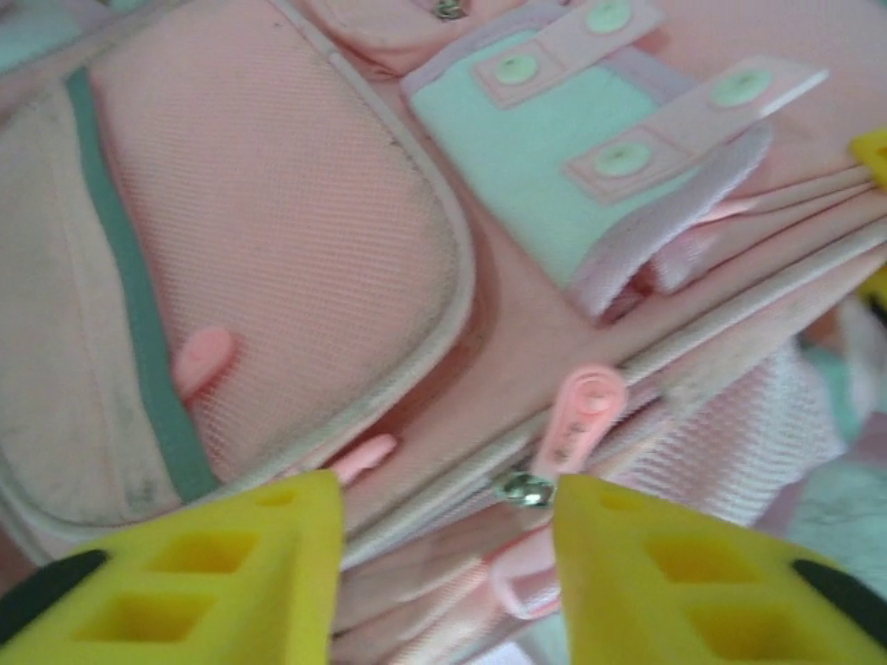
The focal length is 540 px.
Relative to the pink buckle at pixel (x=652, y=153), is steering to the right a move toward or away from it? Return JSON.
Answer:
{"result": "toward"}
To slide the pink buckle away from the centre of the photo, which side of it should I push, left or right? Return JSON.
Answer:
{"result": "left"}
